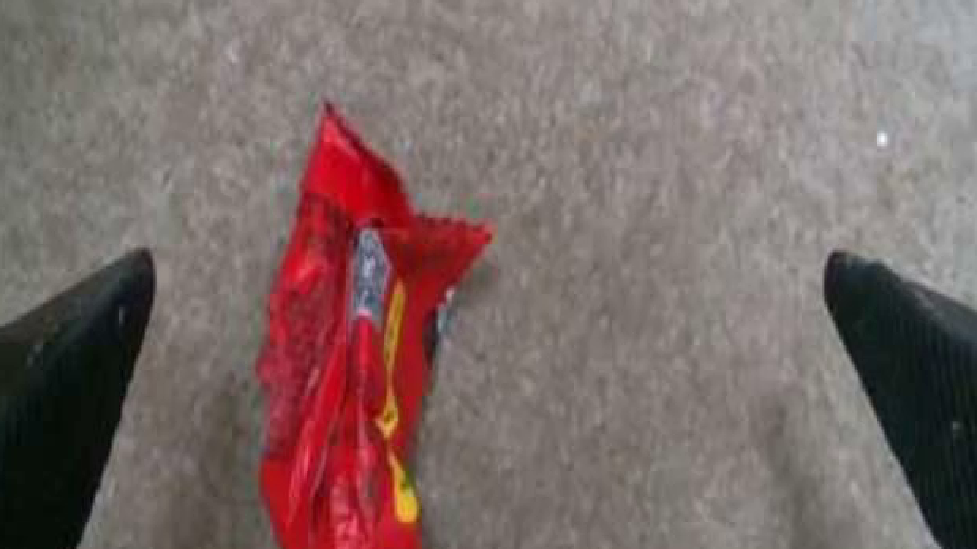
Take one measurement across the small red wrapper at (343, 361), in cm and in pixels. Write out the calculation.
True size ≈ 3.2 cm
Edge pixels: (265, 346), (429, 378)
Size in pixels = √((429 - 265)² + (378 - 346)²) = 167 px
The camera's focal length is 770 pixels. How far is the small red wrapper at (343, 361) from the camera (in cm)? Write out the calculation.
Depth = focal length × true size / size in pixels = 770 × 3.2 / 167 = 14.8 cm
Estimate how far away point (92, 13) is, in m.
0.166
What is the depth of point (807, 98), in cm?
19.9
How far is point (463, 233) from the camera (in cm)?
15.8
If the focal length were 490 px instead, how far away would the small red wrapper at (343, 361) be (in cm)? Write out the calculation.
Depth = focal length × true size / size in pixels = 490 × 3.2 / 167 = 9.4 cm
